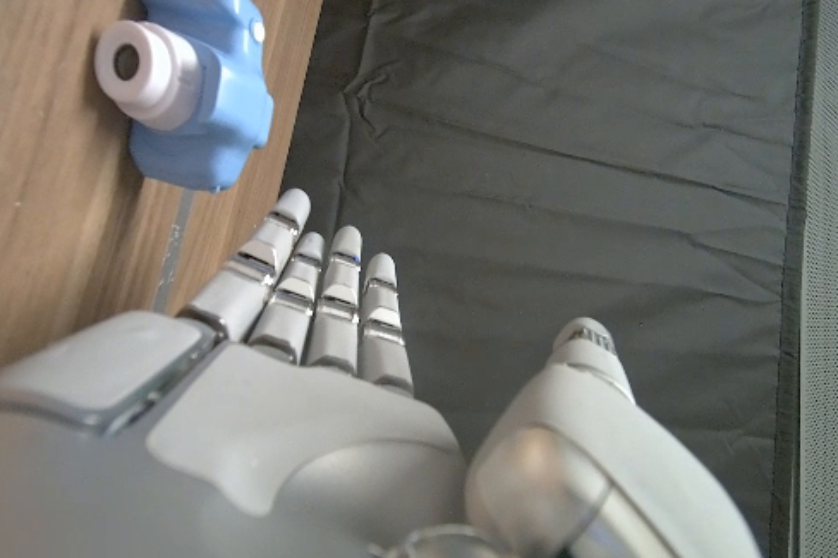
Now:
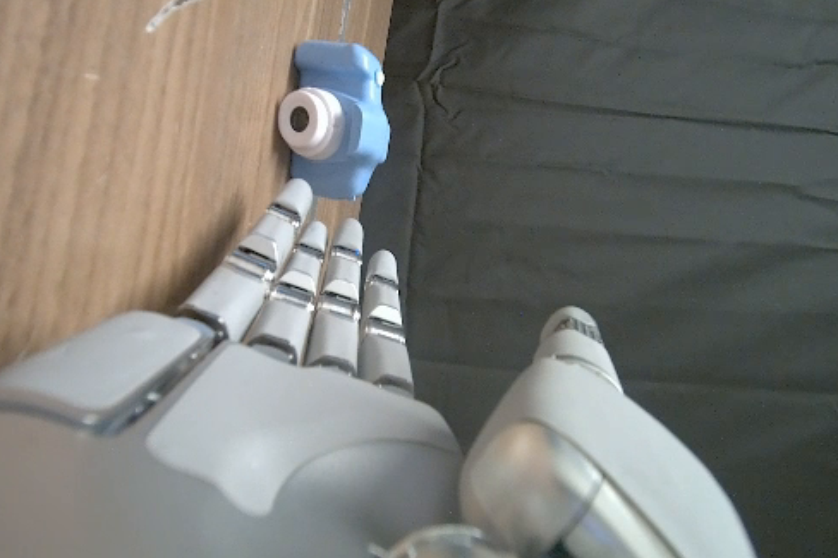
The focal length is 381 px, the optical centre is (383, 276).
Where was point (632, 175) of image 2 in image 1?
[551, 211]
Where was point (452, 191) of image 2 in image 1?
[376, 211]
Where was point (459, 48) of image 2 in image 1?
[389, 66]
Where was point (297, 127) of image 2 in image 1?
[124, 74]
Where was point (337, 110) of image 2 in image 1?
[188, 60]
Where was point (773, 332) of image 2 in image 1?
[672, 370]
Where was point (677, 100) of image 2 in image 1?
[591, 144]
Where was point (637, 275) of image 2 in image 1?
[555, 310]
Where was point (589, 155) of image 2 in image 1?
[513, 187]
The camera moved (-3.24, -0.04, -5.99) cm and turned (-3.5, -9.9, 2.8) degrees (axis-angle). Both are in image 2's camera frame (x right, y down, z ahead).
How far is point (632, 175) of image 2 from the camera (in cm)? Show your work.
Same point in image 1: (551, 211)
Lens distortion: small
Without the rotation = (551, 211) rotated by (3.5, 9.9, -2.8) degrees = (636, 168)
Parallax in y = 168 - 175 = -7 px, too small to triangulate
Depth by eye ~ 66.8 cm
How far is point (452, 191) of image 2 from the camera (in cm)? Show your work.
Same point in image 1: (376, 211)
Lens distortion: small
Without the rotation = (376, 211) rotated by (3.5, 9.9, -2.8) degrees = (439, 185)
Parallax in x = 439 - 452 = -13 px
Pixels from centre = 439 - 383 = 56 px
Depth = (focal length * move right - pixels from centre * move ahead) / parallax = (381 * (-3.24) - 56 * (-5.99)) / (-13) = (-1234.44 - (-335.44)) / (-13) = -899 / (-13) = 69.2 cm
